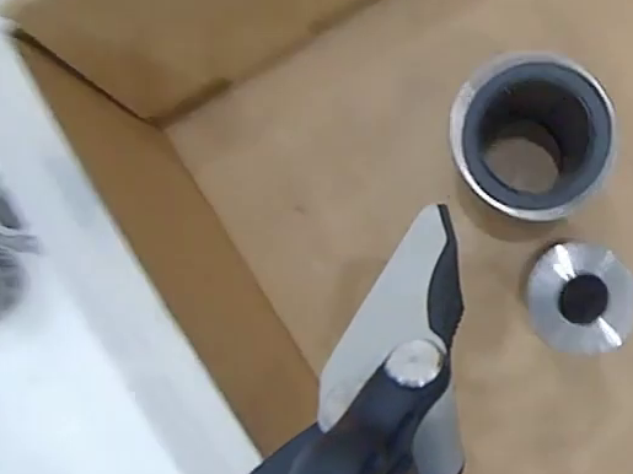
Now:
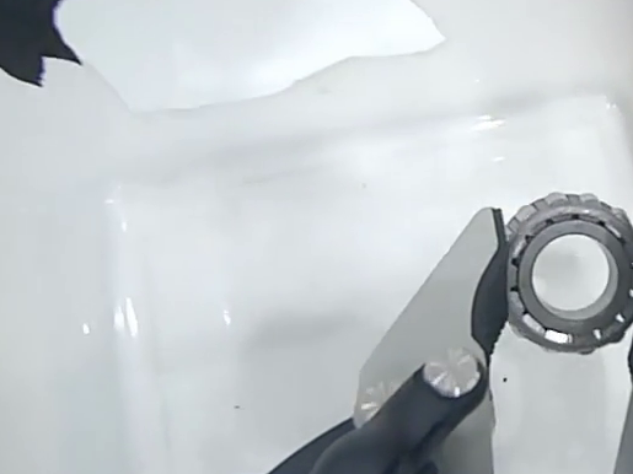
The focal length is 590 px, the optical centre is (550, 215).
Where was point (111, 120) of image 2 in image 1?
out of view
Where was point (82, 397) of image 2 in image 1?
out of view
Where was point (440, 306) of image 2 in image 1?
moved
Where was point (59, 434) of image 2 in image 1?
out of view
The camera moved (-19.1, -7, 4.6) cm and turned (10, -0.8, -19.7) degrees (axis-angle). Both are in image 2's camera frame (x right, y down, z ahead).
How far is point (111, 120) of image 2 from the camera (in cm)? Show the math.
In image 1: out of view, so can't triangulate
Estimated depth ≈ 18.3 cm
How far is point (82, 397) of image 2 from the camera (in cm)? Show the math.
In image 1: out of view, so can't triangulate
Estimated depth ≈ 16.9 cm
